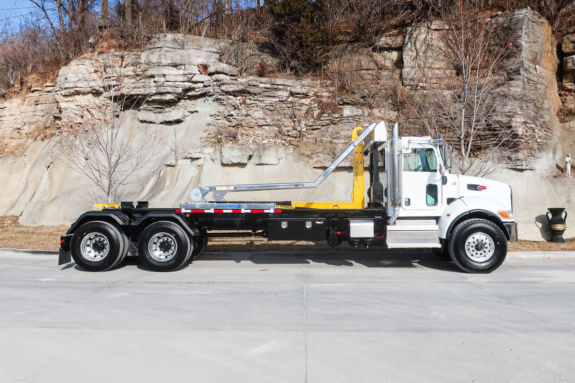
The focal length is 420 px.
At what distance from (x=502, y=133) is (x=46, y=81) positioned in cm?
2421

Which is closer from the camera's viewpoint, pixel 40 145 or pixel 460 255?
pixel 460 255

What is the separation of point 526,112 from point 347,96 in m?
7.44

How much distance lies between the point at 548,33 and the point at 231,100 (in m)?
15.1

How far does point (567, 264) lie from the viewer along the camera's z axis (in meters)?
9.66

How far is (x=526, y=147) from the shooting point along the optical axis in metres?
16.7

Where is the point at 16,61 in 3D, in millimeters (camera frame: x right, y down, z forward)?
(-16849, -8105, 25828)

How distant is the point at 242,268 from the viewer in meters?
9.27

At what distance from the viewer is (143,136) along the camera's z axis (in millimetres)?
20203

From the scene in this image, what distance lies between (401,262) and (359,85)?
474 inches

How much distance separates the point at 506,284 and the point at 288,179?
1071 centimetres

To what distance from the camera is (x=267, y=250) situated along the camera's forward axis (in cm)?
1140

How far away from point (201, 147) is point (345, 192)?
677cm

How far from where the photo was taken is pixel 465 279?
26.6ft

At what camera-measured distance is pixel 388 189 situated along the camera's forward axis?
9086 millimetres

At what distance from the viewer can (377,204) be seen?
32.5 ft

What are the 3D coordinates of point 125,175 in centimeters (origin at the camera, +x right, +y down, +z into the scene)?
(-729, -70, 1875)

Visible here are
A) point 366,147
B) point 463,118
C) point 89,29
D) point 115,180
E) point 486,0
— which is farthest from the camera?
point 89,29

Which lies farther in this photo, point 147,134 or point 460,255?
point 147,134

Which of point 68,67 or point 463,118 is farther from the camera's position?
point 68,67

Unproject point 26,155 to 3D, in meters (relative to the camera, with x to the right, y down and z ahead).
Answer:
(-14.72, -2.01, 23.47)

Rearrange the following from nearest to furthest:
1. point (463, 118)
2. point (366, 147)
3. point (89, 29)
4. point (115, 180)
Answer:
point (366, 147), point (463, 118), point (115, 180), point (89, 29)

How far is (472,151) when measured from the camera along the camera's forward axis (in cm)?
1705
